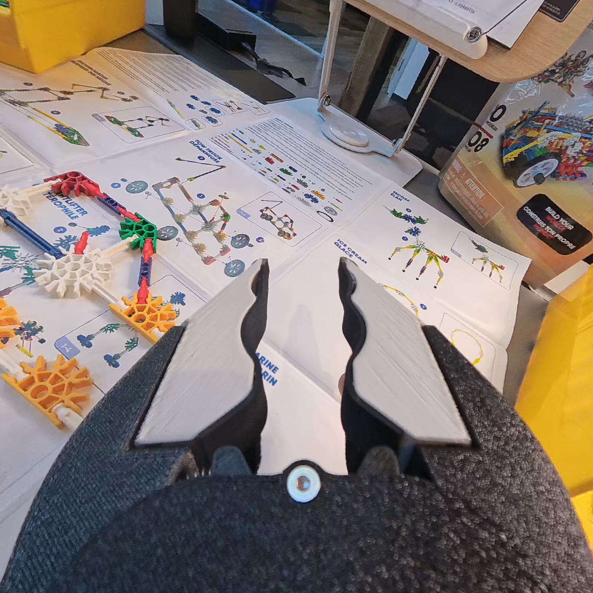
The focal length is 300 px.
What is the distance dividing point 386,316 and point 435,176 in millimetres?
453

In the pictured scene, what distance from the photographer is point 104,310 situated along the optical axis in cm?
17.9

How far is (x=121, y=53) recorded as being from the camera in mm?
379

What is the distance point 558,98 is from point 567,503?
1.384 ft

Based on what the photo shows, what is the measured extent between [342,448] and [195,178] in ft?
0.831

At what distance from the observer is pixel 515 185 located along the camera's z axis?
1.079ft

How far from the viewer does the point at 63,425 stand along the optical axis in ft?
0.459

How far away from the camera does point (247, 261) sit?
0.233 meters

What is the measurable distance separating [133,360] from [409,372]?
150 mm

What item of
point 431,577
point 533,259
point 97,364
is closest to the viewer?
point 431,577

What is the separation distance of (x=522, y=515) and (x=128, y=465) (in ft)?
0.238

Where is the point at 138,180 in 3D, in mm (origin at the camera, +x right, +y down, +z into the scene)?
(-133, -98, 254)

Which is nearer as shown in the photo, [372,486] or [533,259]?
[372,486]

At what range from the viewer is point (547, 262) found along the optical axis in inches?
12.46

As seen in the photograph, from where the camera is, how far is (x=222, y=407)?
0.070m

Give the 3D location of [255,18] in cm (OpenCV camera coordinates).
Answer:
(-50.9, -347.5, 367.3)

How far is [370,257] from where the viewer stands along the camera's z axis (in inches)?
11.10

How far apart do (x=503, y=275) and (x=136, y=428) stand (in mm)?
365

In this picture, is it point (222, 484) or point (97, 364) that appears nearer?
point (222, 484)

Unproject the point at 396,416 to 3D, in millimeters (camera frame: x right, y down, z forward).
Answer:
(23, 27, 67)

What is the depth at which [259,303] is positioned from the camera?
105 mm

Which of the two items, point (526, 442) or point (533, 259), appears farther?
point (533, 259)

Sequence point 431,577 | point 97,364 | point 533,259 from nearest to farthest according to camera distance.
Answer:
1. point 431,577
2. point 97,364
3. point 533,259
